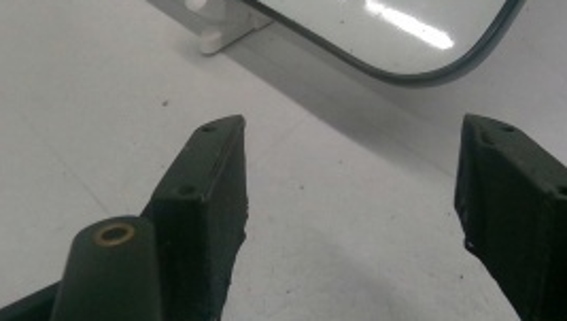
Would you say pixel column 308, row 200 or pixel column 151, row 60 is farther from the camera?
Pixel column 151, row 60.

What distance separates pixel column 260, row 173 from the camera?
17 cm.

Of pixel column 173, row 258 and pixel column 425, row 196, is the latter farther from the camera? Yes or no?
Yes.

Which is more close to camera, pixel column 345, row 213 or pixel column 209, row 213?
Pixel column 209, row 213.

